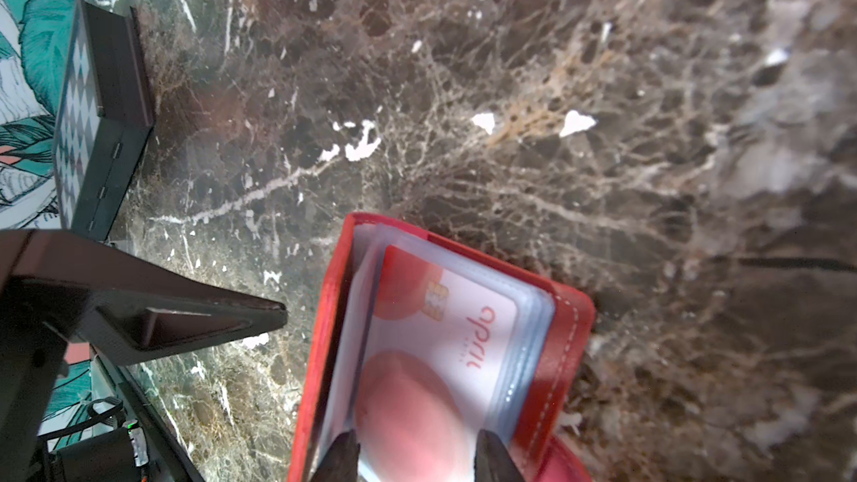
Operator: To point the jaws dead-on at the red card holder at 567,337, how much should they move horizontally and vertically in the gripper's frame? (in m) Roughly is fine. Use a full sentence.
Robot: Aligning the claw with the red card holder at 567,337 in the gripper's frame takes 0.04 m to the right and 0.03 m up.
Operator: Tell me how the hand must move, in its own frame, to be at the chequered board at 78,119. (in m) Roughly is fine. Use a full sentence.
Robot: In the end effector's own frame, reaching the chequered board at 78,119 takes a move of 0.32 m to the left, 0.05 m up and 0.30 m forward.
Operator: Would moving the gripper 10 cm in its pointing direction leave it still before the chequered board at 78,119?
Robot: Yes.
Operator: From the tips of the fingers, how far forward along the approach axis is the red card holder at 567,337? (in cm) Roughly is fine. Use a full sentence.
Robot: Measured along the approach axis, the fingertips are short of the red card holder at 567,337 by 1 cm.
